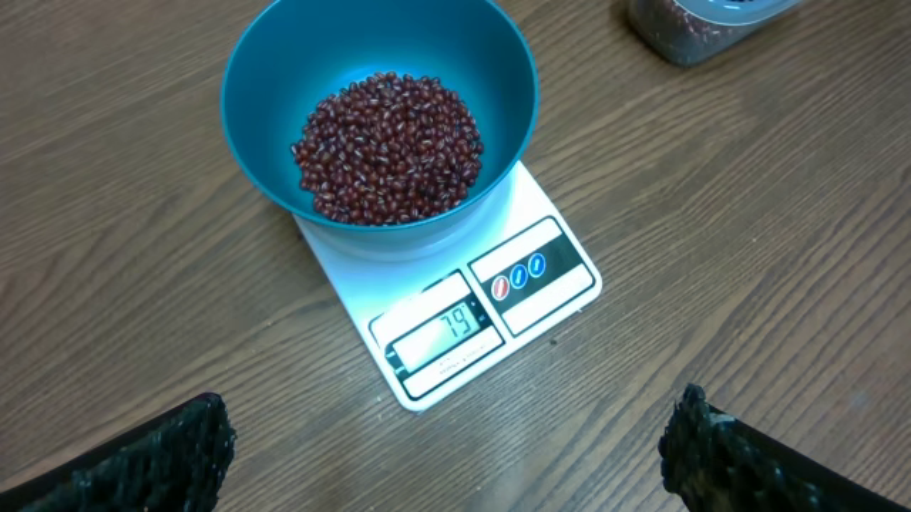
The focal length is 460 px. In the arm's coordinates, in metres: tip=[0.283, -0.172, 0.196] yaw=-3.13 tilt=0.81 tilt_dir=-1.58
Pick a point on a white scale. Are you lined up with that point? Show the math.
White scale: pixel (450, 303)
Going straight down, the gripper lands at: (444, 427)
Gap right in the picture ≈ 0.002 m
Gap up in the picture ≈ 0.074 m
Picture right, in the arm's axes = (cos(yaw), sin(yaw)) = (cos(-3.13), sin(-3.13)) = (-1.000, -0.012)
Picture up, in the arm's axes = (-sin(yaw), cos(yaw)) = (0.012, -1.000)
Move = gap right × picture right + gap up × picture up = 0.002 × (-1.000, -0.012) + 0.074 × (0.012, -1.000) = (-0.001, -0.074) m
New position = tip + move = (0.283, -0.172) + (-0.001, -0.074) = (0.282, -0.246) m
Length of the move = √((-0.001)² + (-0.074)²) = 0.074 m
Lined up (within 0.02 m)? 0.074 ≥ 0.02, so no
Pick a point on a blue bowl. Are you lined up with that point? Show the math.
Blue bowl: pixel (315, 44)
Going straight down, the gripper lands at: (444, 427)
Gap right in the picture ≈ -0.086 m
Gap up in the picture ≈ 0.224 m
Picture right, in the arm's axes = (cos(yaw), sin(yaw)) = (cos(-3.13), sin(-3.13)) = (-1.000, -0.012)
Picture up, in the arm's axes = (-sin(yaw), cos(yaw)) = (0.012, -1.000)
Move = gap right × picture right + gap up × picture up = -0.086 × (-1.000, -0.012) + 0.224 × (0.012, -1.000) = (0.089, -0.223) m
New position = tip + move = (0.283, -0.172) + (0.089, -0.223) = (0.372, -0.395) m
Length of the move = √(0.089² + (-0.223)²) = 0.240 m
Lined up (within 0.02 m)? 0.240 ≥ 0.02, so no
